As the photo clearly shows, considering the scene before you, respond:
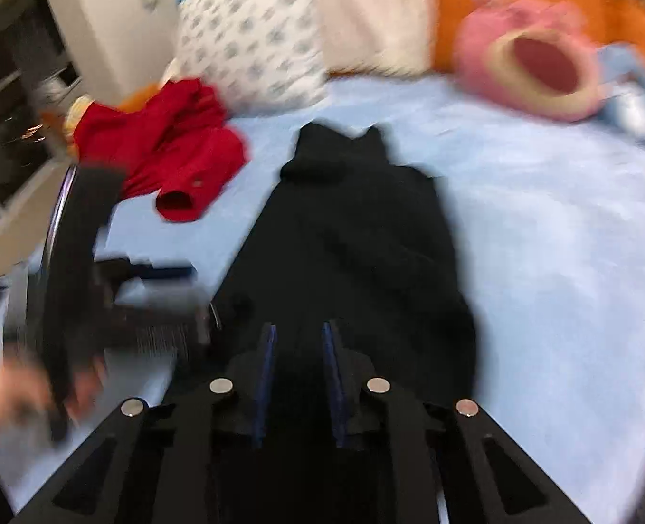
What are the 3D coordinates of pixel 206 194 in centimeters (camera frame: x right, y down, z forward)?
(-16.4, -9.6, 38.6)

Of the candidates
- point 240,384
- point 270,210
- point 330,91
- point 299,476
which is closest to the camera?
point 240,384

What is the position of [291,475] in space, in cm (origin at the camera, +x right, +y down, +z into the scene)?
(-1.8, 14.2, 15.7)

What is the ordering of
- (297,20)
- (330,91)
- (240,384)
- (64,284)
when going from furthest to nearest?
(330,91)
(297,20)
(64,284)
(240,384)

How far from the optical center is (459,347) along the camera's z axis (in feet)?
0.649

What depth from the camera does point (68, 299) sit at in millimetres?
106

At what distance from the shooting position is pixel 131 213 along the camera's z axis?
17.06 inches

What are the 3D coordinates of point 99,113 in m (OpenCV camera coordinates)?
(-0.558, -0.376, 0.510)

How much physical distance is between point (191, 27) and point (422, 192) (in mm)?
595

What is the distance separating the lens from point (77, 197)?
3.95 inches

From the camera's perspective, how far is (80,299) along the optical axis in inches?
4.39

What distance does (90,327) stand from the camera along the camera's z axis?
120 millimetres

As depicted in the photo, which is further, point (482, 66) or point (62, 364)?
point (482, 66)

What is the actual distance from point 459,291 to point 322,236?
0.137m

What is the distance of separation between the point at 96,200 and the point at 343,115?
18.69 inches

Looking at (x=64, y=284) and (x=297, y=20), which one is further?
(x=297, y=20)

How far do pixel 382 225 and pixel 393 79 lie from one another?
0.506 m

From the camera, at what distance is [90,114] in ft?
1.613

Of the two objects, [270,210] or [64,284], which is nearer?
[64,284]

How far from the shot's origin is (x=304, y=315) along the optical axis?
0.783 feet

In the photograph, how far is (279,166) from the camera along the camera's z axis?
1.385 ft

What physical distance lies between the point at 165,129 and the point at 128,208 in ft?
0.536

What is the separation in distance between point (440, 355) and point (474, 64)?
50.4 centimetres
